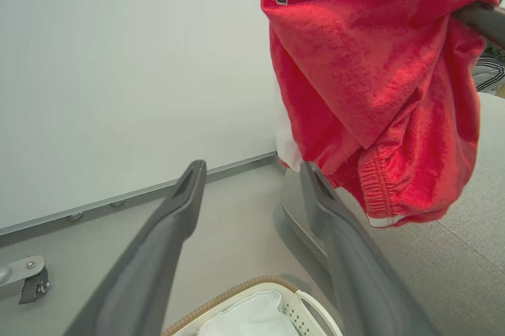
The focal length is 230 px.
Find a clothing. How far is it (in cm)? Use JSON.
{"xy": [375, 54], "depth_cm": 13.8}
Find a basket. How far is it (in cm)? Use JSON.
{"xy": [234, 298], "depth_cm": 39.9}
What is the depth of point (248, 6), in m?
0.53
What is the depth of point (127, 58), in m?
0.45
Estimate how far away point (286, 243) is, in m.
0.66
